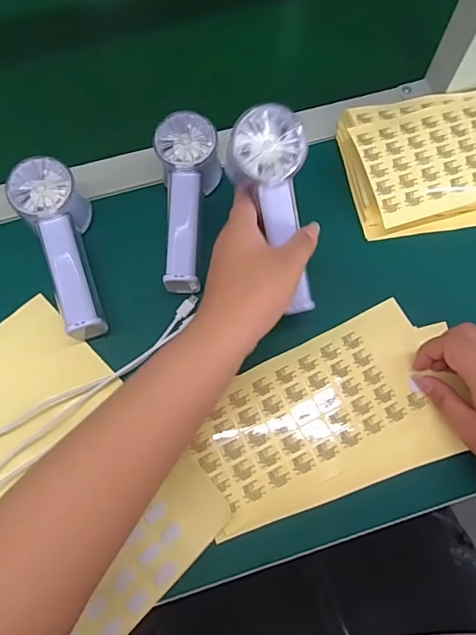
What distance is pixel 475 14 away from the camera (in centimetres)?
39.4

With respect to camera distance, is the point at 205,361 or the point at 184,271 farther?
the point at 184,271

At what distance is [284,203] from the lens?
13.71 inches

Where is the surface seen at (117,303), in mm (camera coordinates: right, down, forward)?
(-117, -13, 443)

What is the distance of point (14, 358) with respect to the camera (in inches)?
15.24

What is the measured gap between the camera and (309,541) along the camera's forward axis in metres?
0.349

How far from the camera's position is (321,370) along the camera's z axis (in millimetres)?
384

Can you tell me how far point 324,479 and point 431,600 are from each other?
0.185 m

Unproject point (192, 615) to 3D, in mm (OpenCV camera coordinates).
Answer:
(-44, 289, 444)

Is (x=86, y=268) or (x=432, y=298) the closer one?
(x=86, y=268)

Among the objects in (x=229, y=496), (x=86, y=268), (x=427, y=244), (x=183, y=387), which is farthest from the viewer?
(x=427, y=244)

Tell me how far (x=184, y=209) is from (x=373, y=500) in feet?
0.921

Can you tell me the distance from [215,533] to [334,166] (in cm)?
35.2

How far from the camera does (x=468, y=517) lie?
0.582 m

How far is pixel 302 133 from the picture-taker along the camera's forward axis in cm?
33.5

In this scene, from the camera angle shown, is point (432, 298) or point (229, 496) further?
point (432, 298)

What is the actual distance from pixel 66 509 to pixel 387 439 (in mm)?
244

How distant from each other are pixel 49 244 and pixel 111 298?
8.2cm

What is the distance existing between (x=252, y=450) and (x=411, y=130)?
0.325m

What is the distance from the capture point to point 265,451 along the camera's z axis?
0.361 meters

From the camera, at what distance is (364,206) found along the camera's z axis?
1.418 ft

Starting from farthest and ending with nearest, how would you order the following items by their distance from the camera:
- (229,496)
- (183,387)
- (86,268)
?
(86,268)
(229,496)
(183,387)

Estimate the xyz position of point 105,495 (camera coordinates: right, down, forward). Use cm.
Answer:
(-7.1, 9.6, 24.6)
